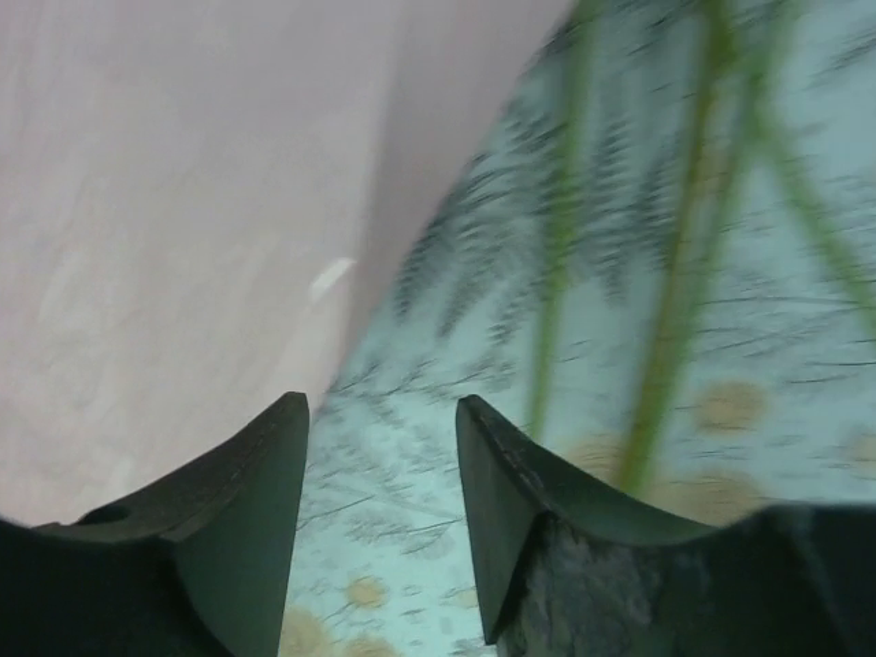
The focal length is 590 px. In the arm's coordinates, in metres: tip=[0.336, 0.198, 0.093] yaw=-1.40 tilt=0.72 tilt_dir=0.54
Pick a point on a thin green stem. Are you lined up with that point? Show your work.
Thin green stem: at (561, 222)
Going straight down, the gripper lands at: (452, 336)
Offset right in the image ≈ 0.038 m
Offset up in the image ≈ 0.044 m
Image right, in the arm's axes = (cos(yaw), sin(yaw)) = (cos(-1.40), sin(-1.40)) = (0.170, -0.985)
Image up, in the arm's axes = (-sin(yaw), cos(yaw)) = (0.985, 0.170)
Move = offset right × image right + offset up × image up = 0.038 × (0.170, -0.985) + 0.044 × (0.985, 0.170) = (0.050, -0.030) m
Goal = tip + move = (0.336, 0.198) + (0.050, -0.030) = (0.386, 0.168) m
Length of the move = √(0.050² + (-0.030)²) = 0.058 m
Lined up (within 0.02 m)? 0.058 ≥ 0.02, so no
